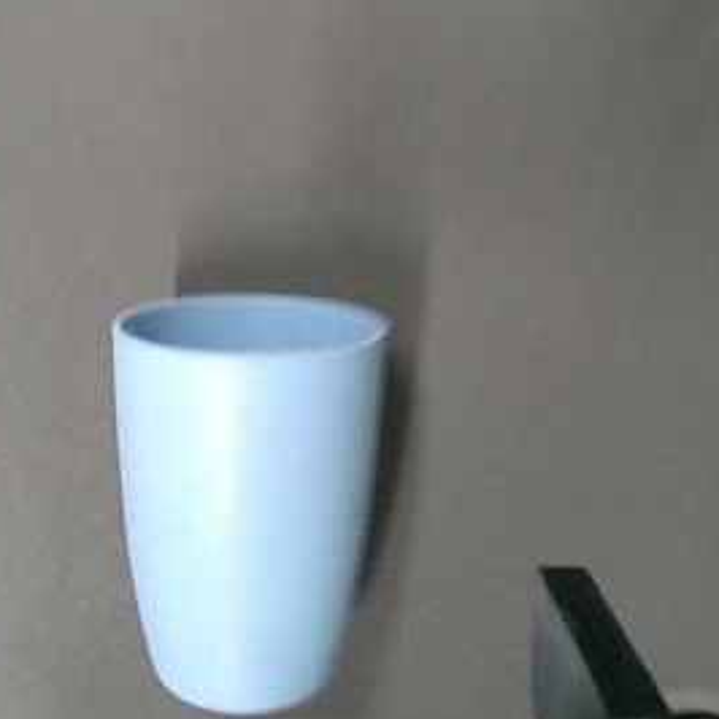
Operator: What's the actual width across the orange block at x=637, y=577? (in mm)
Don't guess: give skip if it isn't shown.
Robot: skip
